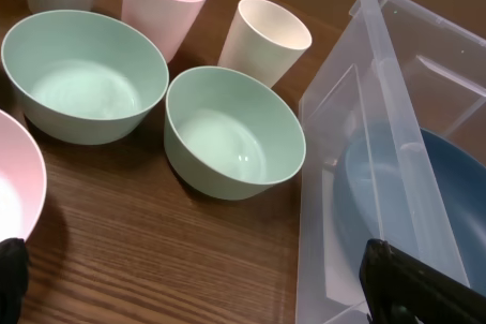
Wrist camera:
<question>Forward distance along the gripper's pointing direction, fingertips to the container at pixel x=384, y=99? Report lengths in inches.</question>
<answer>5 inches from the fingertips.</answer>
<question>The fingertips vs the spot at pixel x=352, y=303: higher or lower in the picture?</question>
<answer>In the picture, the fingertips appear higher than the spot at pixel x=352, y=303.</answer>
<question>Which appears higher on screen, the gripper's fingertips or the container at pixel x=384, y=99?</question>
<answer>The container at pixel x=384, y=99 is higher in the image.</answer>
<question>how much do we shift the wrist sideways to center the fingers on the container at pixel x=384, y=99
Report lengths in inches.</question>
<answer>Just about 4 inches right.</answer>
